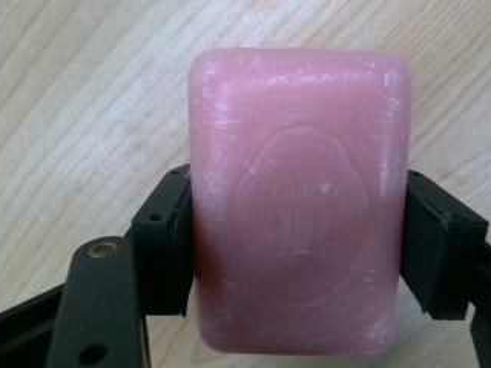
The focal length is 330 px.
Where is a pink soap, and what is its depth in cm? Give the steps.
Position in the image: (299, 111)
Opposite edges: (192, 201), (402, 201)
Span in pixels = 402 - 192 = 210 px
Actual span ≈ 5.0 cm
Distance from the camera = focal length × actual span / span in pixels = 330 × 5.0 / 210 = 7.9 cm
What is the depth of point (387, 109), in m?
0.07
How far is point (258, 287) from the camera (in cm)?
7.9
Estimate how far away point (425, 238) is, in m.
0.07
